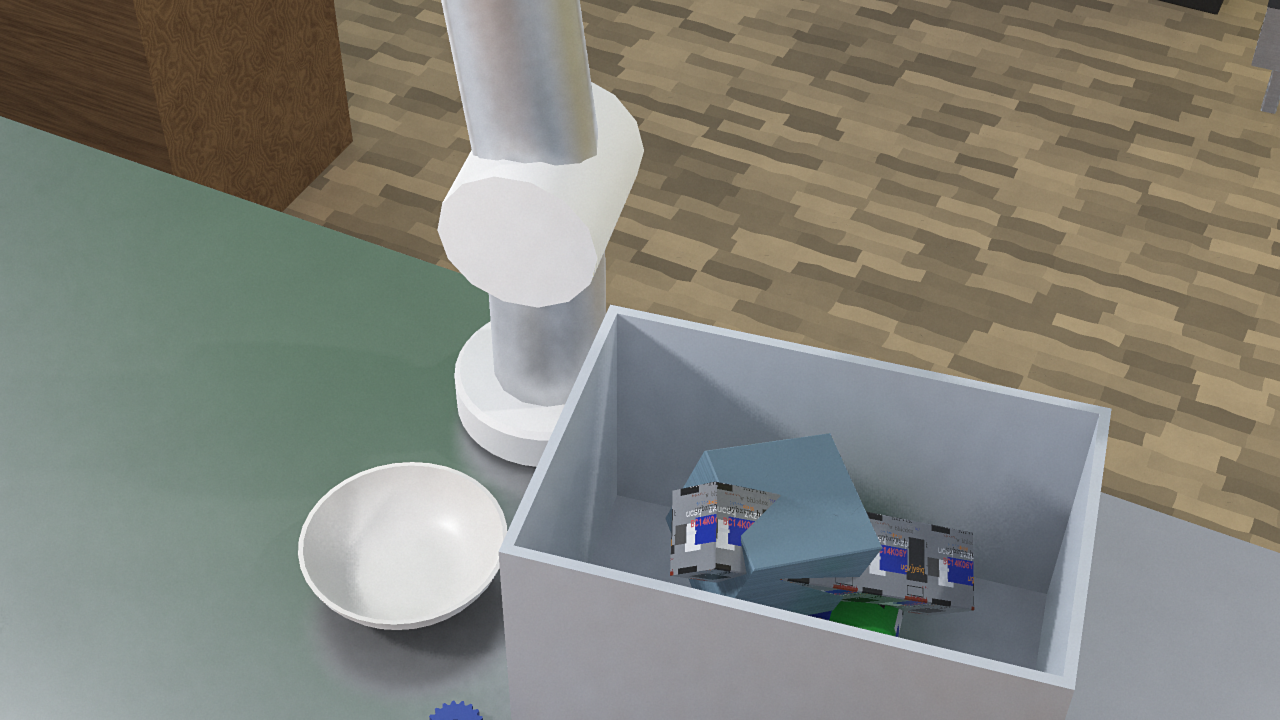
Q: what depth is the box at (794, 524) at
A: ~36.2 inches
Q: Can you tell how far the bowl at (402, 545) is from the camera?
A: ~43.4 inches
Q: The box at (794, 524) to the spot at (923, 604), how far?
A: ~4.7 inches
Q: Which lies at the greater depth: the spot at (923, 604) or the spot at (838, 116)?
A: the spot at (838, 116)
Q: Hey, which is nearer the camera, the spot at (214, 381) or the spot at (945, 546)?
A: the spot at (945, 546)
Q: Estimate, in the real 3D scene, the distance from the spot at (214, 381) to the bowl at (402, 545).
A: ~8.5 inches
